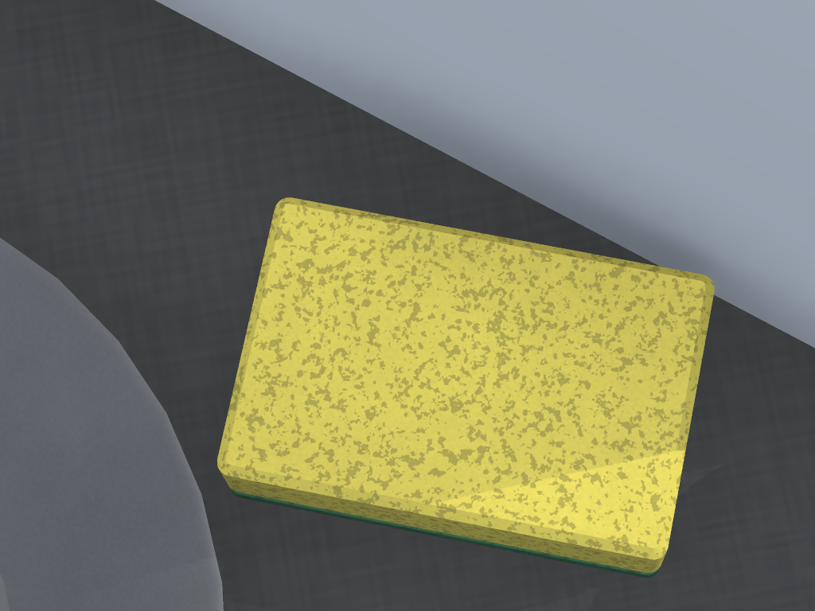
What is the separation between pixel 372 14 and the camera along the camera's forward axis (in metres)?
0.483

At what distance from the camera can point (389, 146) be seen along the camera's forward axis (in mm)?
544

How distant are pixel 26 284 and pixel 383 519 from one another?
0.298 feet

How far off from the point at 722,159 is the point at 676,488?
7.8 cm

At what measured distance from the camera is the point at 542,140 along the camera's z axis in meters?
0.498

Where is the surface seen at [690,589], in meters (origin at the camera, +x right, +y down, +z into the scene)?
(0.060, 0.060, 0.516)

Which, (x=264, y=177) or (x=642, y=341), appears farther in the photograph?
(x=264, y=177)

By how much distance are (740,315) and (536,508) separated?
0.071m

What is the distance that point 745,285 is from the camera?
51.4 cm

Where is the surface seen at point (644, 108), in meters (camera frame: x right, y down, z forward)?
(0.044, -0.036, 0.449)

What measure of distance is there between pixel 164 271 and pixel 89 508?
58mm

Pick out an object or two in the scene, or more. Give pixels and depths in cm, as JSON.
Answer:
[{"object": "sponge", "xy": [467, 387], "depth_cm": 50.1}]

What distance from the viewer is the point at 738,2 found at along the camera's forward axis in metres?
0.383

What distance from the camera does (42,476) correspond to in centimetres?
51.7

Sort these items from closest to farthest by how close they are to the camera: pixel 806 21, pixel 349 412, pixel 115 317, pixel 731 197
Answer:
pixel 806 21, pixel 731 197, pixel 349 412, pixel 115 317

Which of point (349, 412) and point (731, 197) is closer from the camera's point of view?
point (731, 197)

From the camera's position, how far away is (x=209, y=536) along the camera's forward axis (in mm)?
502

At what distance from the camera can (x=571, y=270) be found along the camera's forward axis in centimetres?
50.6
